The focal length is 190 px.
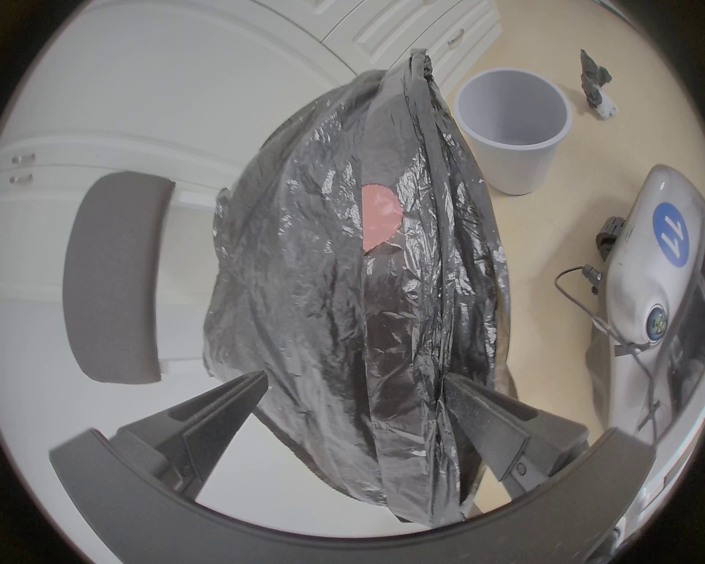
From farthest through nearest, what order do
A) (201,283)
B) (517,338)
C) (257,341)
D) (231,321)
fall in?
(201,283) → (517,338) → (231,321) → (257,341)

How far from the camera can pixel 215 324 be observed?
263mm

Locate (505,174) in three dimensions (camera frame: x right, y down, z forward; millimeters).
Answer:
(327, -232, 303)

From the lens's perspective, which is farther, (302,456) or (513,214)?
(513,214)

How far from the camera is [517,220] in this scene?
0.375m

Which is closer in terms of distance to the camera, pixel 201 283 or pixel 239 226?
pixel 239 226

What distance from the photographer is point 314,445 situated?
150 mm

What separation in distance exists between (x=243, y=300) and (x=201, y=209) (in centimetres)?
24.7

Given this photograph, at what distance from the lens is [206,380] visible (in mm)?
286

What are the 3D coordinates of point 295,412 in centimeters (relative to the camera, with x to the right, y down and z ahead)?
(-5.7, 13.1, 16.6)

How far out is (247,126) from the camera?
29.7 cm

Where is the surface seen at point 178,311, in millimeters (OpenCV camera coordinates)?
(-547, 90, 467)

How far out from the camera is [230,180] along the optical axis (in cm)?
36.0

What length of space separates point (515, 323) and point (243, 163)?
0.748 m

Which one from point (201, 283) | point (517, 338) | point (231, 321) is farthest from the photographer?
point (201, 283)

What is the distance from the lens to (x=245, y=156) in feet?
1.127

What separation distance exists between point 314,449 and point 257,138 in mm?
543

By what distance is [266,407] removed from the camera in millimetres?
185

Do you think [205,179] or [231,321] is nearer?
[231,321]

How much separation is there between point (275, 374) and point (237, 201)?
0.273 m

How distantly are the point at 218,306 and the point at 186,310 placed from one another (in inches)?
14.70

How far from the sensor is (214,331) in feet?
0.843

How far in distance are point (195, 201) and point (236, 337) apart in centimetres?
29.8
